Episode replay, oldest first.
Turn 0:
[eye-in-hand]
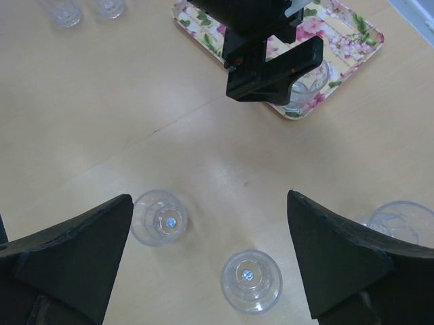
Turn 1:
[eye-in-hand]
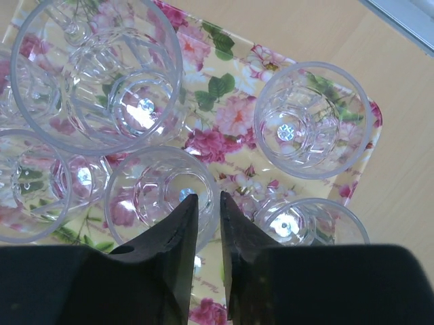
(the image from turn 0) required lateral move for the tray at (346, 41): Right
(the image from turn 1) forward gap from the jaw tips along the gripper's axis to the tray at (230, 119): 0.085 m
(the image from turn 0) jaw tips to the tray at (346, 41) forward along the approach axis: 0.343 m
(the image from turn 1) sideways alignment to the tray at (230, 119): Right by 0.015 m
